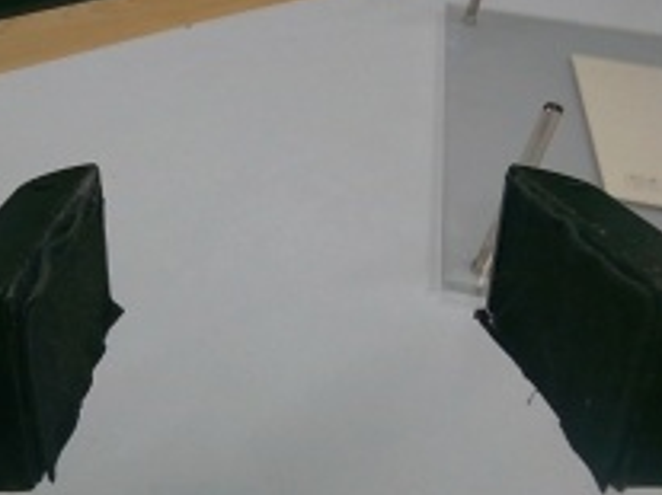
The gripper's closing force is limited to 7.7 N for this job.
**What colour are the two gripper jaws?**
Black

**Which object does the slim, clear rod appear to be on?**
A see-through flat panel

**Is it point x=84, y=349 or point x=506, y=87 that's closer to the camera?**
point x=84, y=349

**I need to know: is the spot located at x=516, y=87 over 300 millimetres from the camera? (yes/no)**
yes

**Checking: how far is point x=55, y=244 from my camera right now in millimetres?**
83 millimetres

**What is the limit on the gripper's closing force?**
The closing force is limited to 7.7 N.

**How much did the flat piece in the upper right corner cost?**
The photo can't show what that piece cost.

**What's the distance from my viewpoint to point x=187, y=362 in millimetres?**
210 millimetres

